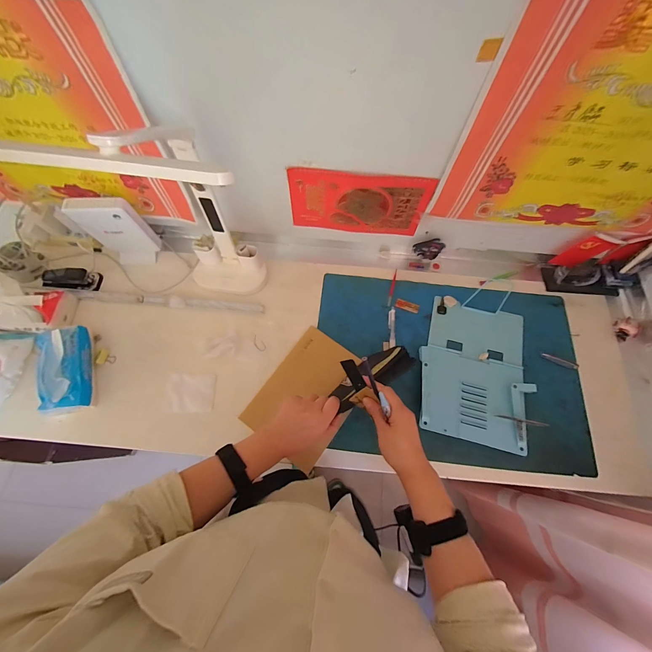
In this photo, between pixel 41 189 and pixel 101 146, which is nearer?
pixel 101 146

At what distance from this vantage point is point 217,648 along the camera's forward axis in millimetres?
175

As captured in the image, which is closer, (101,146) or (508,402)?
(101,146)

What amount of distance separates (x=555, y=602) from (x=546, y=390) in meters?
0.505

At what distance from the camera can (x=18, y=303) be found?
60.4cm

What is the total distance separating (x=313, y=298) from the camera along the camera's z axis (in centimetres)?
67.8

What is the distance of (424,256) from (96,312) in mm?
752

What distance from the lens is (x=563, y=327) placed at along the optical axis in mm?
666

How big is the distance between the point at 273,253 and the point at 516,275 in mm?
601

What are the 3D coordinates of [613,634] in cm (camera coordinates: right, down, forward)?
(54.4, 58.3, 55.5)

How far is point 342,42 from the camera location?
1.232ft

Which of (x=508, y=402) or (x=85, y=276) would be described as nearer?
(x=508, y=402)

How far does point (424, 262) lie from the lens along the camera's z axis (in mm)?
718

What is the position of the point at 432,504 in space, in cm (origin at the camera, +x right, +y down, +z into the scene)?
(13.6, 22.8, 37.5)

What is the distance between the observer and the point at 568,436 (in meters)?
0.583

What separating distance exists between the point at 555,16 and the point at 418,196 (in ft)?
0.875

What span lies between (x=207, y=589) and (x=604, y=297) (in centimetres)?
91.4

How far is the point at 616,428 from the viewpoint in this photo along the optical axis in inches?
22.60

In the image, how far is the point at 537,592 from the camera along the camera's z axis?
72.6cm

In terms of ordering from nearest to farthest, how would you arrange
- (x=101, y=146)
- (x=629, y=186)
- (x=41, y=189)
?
(x=101, y=146) < (x=629, y=186) < (x=41, y=189)

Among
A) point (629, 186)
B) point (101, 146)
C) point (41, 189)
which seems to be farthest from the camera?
point (41, 189)

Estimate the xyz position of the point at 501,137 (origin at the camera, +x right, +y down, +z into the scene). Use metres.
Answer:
(0.264, -0.284, 0.443)

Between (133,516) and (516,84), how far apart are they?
2.282ft
